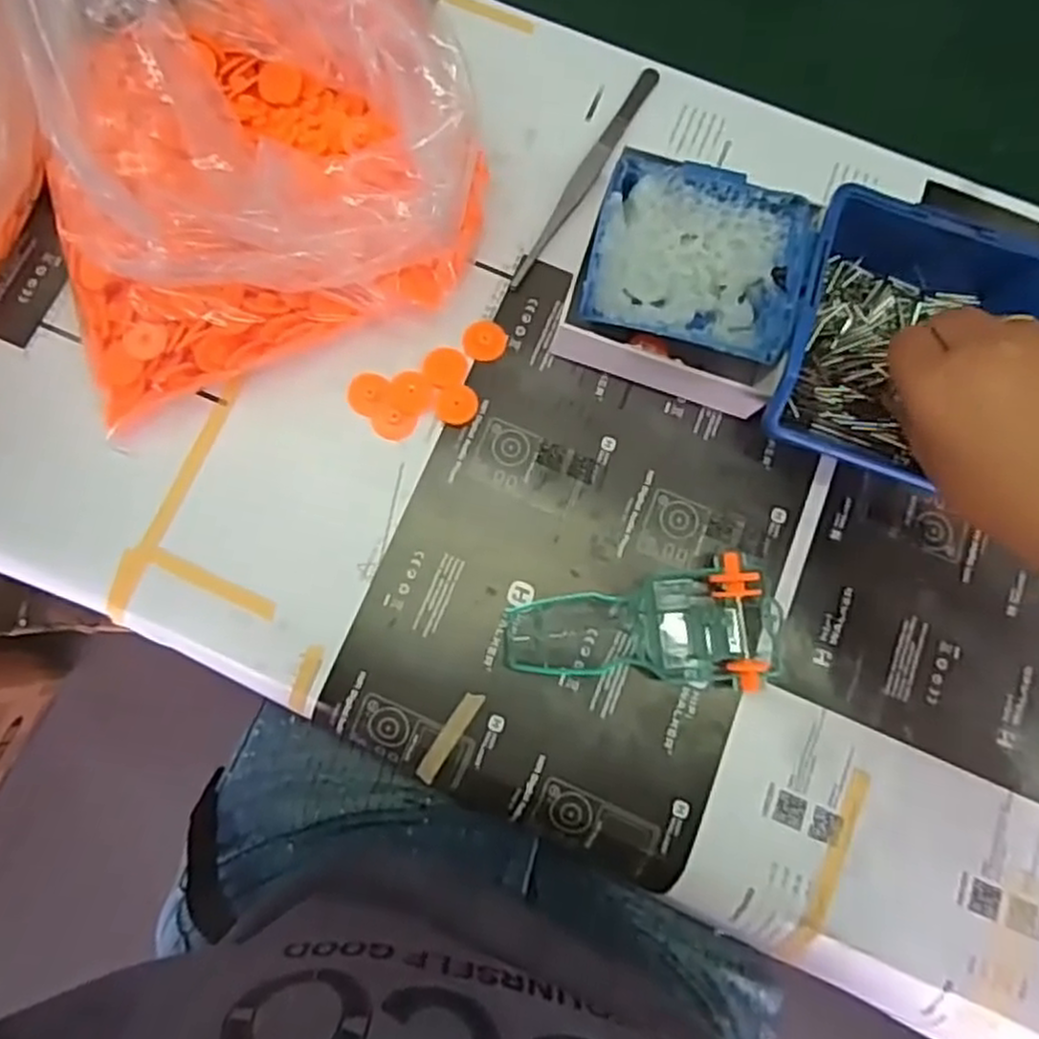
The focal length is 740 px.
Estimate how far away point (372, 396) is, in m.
0.379
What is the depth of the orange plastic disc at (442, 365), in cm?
38.3
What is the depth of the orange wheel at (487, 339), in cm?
38.8
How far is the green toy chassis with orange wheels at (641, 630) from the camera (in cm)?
35.1
